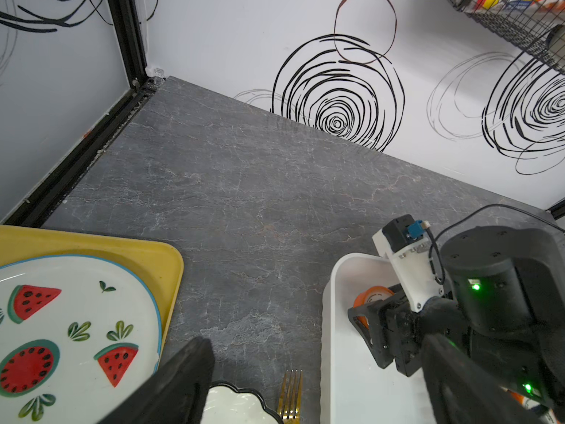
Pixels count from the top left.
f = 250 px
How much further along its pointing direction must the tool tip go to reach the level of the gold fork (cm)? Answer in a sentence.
The along-axis distance from the fingertips to the gold fork works out to 10.3 cm.
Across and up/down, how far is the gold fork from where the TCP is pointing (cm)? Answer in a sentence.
Along its own axes, the gripper should go toward the gold fork by 3.0 cm left and 22.2 cm down.
